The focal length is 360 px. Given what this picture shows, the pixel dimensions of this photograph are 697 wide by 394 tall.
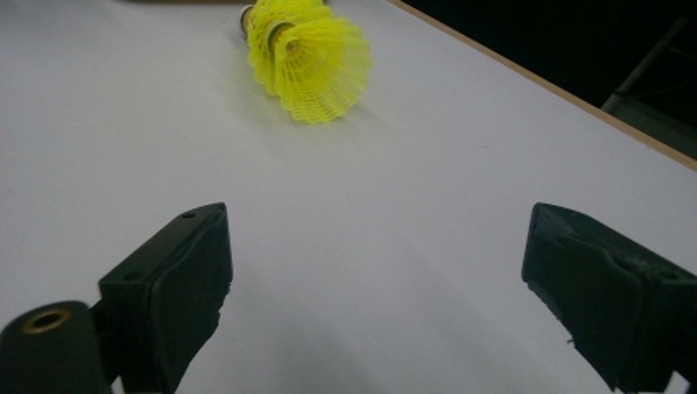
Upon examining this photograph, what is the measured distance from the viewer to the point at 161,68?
0.237 metres

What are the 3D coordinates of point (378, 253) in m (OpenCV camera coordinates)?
(0.015, 0.027, 0.170)

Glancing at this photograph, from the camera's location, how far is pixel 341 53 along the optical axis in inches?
8.94

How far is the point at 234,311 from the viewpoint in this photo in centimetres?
13.4

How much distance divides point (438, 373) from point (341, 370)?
0.122ft

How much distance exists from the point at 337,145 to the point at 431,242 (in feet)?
0.277

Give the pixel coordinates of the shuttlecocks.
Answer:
(308, 53)

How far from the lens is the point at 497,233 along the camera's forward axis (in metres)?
0.199

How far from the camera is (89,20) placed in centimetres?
25.8

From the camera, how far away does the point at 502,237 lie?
0.647 ft

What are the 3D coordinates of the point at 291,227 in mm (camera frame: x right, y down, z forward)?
(-26, 14, 169)

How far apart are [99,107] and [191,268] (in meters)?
0.174

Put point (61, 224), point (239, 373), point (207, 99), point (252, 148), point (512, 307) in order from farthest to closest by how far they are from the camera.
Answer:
point (207, 99) > point (252, 148) > point (512, 307) > point (61, 224) > point (239, 373)

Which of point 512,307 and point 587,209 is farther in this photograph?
point 587,209

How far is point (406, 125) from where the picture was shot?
259 mm

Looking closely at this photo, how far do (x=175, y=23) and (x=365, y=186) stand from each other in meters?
0.218

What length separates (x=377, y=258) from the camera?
0.549ft
